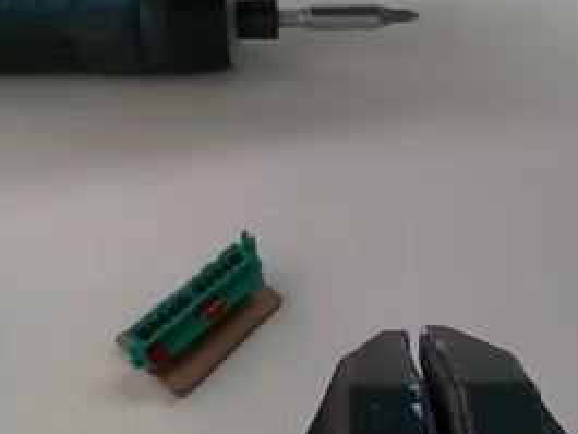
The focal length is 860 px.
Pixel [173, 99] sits 11.9 in from the camera.
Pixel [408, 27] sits 12.9 in from the camera.
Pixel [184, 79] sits 12.2 in from the camera.
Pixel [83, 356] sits 9.3 in from the camera.
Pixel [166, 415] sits 8.7 in from the camera.
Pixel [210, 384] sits 8.9 in from the camera.
